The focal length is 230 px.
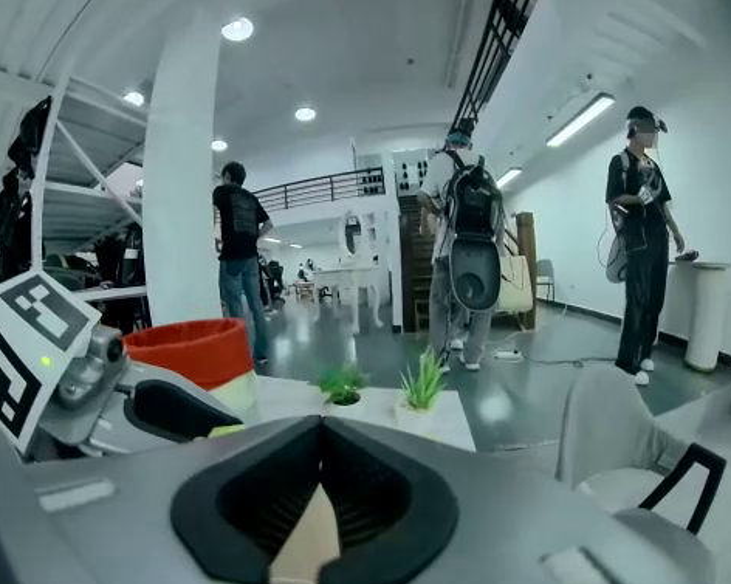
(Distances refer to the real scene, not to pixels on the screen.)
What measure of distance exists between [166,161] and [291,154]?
660.2cm

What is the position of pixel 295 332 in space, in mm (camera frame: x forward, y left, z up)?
(2896, 904, -523)

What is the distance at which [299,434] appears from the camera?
8.1 cm

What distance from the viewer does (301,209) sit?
6.359 m

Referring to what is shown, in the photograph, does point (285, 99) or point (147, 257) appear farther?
point (285, 99)

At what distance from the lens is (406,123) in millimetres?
5926

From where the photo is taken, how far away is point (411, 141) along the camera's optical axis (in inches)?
258.03

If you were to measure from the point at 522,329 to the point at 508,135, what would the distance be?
2.560 meters

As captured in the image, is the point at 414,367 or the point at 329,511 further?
the point at 414,367

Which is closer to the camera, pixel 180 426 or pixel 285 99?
pixel 180 426

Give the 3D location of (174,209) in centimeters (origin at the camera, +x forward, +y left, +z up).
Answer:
(74.9, 77.9, 35.8)

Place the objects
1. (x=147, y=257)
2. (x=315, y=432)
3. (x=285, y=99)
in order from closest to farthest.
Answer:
(x=315, y=432) → (x=147, y=257) → (x=285, y=99)

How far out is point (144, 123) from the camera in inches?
27.27

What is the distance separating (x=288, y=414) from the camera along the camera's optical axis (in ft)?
1.238

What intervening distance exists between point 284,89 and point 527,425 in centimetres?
681.4

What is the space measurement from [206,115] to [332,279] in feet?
7.377

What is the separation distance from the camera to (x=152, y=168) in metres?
0.692

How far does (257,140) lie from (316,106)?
203.4 centimetres

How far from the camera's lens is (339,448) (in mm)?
84

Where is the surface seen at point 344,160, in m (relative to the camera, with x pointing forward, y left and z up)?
(6.480, 0.522, 3.925)

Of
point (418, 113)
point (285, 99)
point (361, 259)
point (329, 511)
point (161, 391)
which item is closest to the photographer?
point (161, 391)

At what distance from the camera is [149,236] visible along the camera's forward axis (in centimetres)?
71.7

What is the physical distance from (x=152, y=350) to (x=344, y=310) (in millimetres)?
3976
